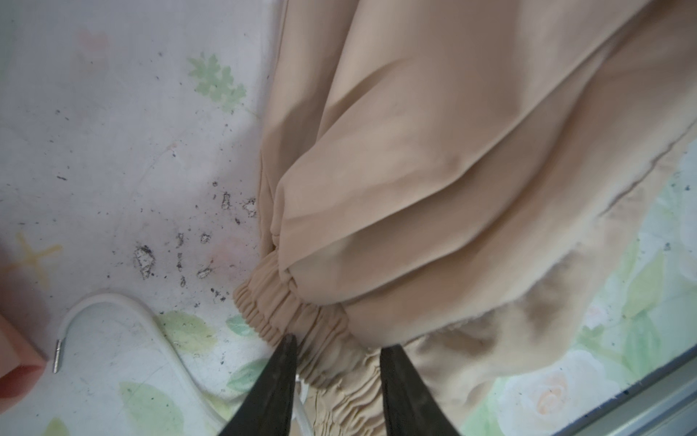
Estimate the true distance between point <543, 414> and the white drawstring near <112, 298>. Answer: 29.9 cm.
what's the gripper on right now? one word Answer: Fabric
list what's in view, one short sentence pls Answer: Beige fabric with a gathered edge, a white cord, two dark gripper fingers, a reddish-orange object and a pale leaf-and-flower-print surface.
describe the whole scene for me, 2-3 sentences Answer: A piece of beige fabric with a gathered, elasticated edge lies in folds across a pale surface printed with leaves and flowers. Two dark gripper fingers reach in from the bottom of the view at the gathered edge. A white cord with a metallic tip curves across the lower left, near a reddish-orange object at the left edge.
